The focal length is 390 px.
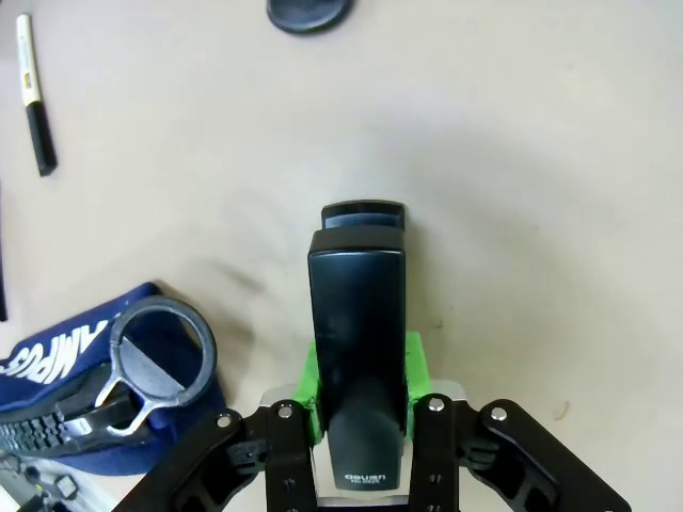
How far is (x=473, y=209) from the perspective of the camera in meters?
0.143

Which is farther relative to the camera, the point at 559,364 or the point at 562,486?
the point at 559,364

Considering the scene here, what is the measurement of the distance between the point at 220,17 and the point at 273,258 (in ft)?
0.382

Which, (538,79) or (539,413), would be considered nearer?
(538,79)

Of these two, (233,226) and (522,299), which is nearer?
(522,299)

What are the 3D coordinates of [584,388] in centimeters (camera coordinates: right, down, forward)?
(10.9, 5.7, 14.6)

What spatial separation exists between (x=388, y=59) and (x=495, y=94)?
0.044 meters

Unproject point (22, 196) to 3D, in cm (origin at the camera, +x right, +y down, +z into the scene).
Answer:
(-22.2, -4.6, 20.1)

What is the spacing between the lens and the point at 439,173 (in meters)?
0.144

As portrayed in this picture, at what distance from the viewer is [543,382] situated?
5.90 inches

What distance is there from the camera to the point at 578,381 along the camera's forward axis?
14.6 cm

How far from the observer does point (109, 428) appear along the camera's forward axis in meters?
0.116

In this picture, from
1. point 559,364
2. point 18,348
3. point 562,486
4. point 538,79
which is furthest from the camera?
point 18,348

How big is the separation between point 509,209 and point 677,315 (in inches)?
3.92

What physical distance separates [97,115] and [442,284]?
0.649 ft

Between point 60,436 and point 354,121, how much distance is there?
173 millimetres

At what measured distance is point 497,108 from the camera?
5.24 inches

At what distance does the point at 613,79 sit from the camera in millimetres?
118

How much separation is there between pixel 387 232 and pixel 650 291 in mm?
124

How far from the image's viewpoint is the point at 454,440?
0.085 meters

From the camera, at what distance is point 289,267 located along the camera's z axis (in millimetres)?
165

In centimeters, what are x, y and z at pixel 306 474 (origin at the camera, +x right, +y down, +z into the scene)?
(-0.8, 4.7, 7.8)

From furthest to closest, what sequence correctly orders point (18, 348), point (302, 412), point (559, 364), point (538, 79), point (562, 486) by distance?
point (18, 348) → point (559, 364) → point (538, 79) → point (302, 412) → point (562, 486)
